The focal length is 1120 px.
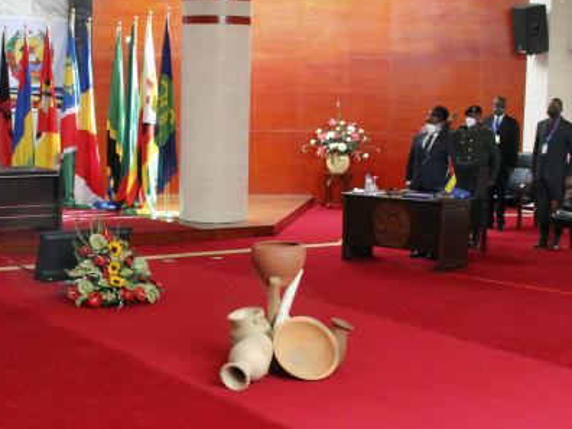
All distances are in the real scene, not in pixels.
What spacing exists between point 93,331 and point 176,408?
6.56 feet

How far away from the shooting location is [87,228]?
12174 millimetres

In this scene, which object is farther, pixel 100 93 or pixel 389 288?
pixel 100 93

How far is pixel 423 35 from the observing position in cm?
1660

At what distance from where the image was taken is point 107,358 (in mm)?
7373

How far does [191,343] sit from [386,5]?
9.78m

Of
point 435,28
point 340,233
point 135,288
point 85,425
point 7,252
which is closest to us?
point 85,425

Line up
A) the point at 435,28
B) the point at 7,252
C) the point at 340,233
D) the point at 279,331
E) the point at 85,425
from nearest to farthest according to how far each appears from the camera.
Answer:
the point at 85,425 → the point at 279,331 → the point at 7,252 → the point at 340,233 → the point at 435,28

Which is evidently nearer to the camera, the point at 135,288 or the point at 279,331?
the point at 279,331

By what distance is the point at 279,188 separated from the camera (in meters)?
16.7

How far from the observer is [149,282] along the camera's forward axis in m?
9.29

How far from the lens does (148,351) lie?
7604 mm

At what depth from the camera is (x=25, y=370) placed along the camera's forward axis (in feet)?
23.0

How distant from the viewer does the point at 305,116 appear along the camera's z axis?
54.3 feet

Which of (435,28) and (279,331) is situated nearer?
(279,331)

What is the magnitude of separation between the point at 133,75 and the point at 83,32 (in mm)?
1403

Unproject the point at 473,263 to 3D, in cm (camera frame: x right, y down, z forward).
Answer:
(191, 51, 1172)

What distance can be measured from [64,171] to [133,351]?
6.74m

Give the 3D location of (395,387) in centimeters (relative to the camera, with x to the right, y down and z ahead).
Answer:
(67, 108, 697)

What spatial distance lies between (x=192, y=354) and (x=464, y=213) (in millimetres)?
4543

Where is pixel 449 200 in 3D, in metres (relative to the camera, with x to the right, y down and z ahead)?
(1.57, -0.13, 11.07)

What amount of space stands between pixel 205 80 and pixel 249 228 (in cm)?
180

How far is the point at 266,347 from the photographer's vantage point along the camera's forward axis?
697cm
